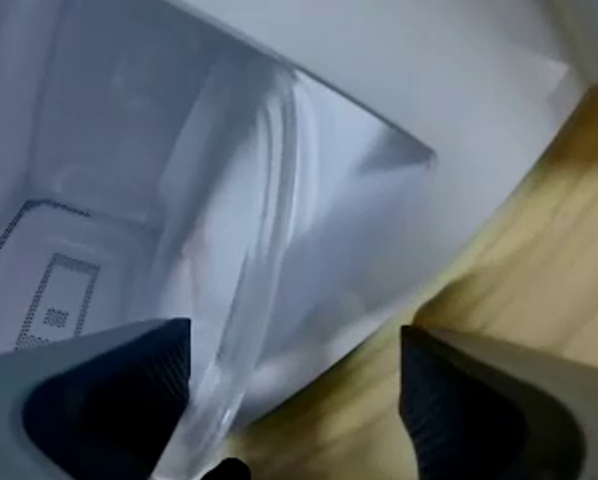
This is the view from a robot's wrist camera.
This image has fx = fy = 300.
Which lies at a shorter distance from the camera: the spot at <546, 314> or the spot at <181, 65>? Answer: The spot at <546, 314>
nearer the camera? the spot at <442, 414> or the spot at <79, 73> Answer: The spot at <442, 414>
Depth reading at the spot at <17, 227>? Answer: About 26.4 cm
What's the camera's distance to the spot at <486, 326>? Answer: About 8.9 cm
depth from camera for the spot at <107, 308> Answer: About 28.5 cm
